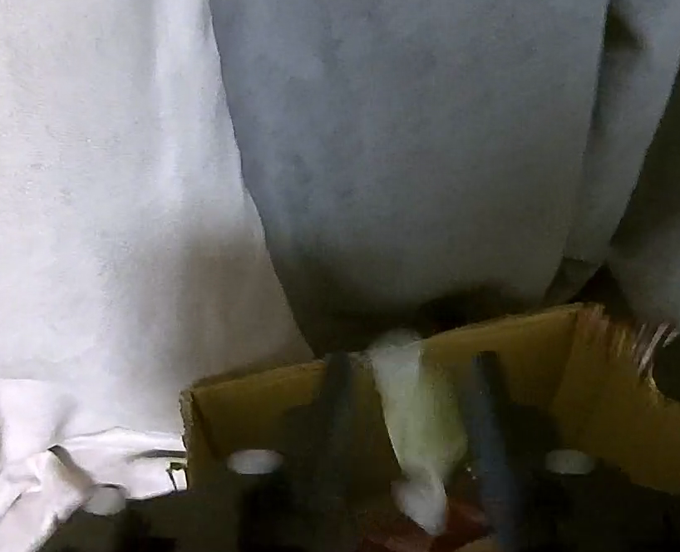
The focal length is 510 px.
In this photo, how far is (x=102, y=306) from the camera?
0.613 ft

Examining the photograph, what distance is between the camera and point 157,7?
6.03 inches

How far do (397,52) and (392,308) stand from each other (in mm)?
151

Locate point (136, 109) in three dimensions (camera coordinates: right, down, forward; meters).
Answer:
(-0.071, -0.054, 0.158)

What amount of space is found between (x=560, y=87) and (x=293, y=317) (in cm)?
18.9

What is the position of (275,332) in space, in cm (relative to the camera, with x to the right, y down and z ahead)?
(-3.4, 2.9, 26.7)

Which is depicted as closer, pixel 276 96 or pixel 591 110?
pixel 591 110

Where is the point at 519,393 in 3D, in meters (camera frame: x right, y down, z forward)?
(0.112, 0.077, 0.306)

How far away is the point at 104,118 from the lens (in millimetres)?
150

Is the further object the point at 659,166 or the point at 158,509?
the point at 659,166

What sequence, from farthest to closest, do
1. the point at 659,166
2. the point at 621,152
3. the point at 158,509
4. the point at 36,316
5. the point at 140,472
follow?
the point at 140,472 → the point at 659,166 → the point at 621,152 → the point at 36,316 → the point at 158,509

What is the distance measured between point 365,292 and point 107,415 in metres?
0.160

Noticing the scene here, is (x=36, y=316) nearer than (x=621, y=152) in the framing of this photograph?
Yes

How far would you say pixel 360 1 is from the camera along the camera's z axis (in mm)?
181

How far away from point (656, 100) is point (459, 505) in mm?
267

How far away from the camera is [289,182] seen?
0.858ft

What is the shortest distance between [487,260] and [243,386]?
14.0 cm

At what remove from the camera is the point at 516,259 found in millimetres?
260

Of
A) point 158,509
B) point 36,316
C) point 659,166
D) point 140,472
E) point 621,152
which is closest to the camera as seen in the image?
point 158,509

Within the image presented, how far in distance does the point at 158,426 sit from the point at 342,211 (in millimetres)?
152

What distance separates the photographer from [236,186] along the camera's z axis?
0.216m

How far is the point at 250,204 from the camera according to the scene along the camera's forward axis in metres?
0.234

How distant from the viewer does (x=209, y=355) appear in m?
0.237
